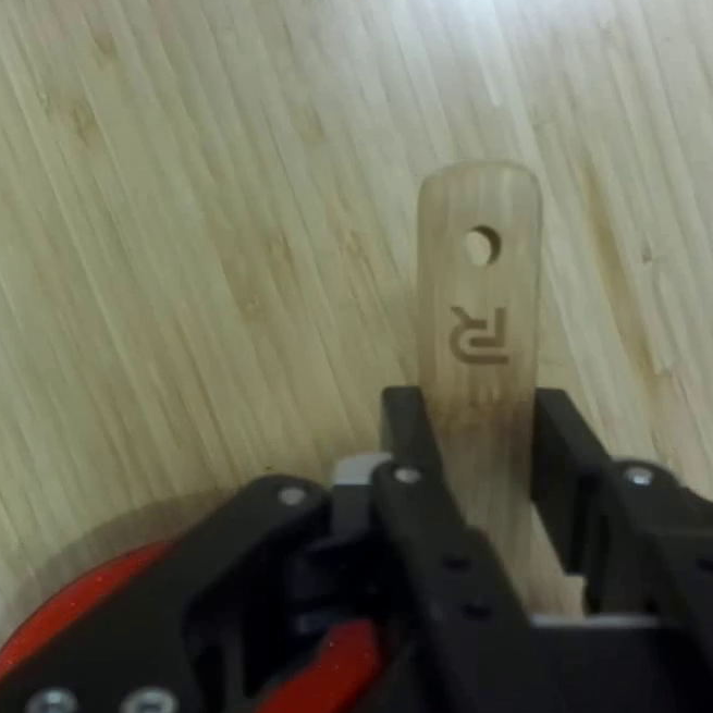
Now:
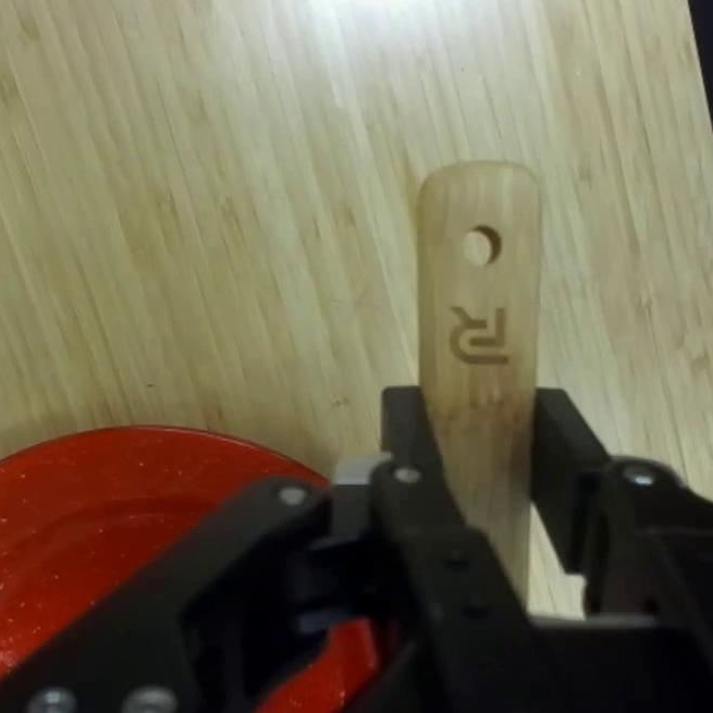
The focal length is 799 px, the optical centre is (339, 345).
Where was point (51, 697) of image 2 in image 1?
on the gripper
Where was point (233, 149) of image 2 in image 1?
[358, 172]
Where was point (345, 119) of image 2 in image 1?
[503, 120]
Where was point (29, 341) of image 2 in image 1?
[126, 419]
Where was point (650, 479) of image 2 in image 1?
on the gripper
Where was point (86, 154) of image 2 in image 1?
[179, 191]
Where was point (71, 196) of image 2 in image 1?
[164, 244]
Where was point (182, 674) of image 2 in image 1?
on the gripper
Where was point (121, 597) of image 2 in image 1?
on the gripper
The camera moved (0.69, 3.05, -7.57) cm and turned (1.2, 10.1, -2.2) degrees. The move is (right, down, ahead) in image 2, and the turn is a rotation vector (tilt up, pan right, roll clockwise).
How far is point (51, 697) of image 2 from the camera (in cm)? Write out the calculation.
Match in image 1: it moves with the camera, so can't triangulate
Depth by eye ≈ 8.1 cm
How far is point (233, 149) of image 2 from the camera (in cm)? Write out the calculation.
Match in image 1: (358, 172)
Lens distortion: small
With the camera's turn undone = (358, 172) rotated by (-1.2, -10.1, 2.2) degrees = (223, 186)
Shift in y = 186 − 149 = 37 px
Pixels from centre = 186 − 345 = -159 px
Depth = (focal length × move down − pixels from centre × move ahead) ÷ shift = (799 × 3.05 − (-159) × (-7.57)) ÷ 37 = (2436.95 − 1203.63) ÷ 37 = 1233.32 ÷ 37 = 33.3 cm
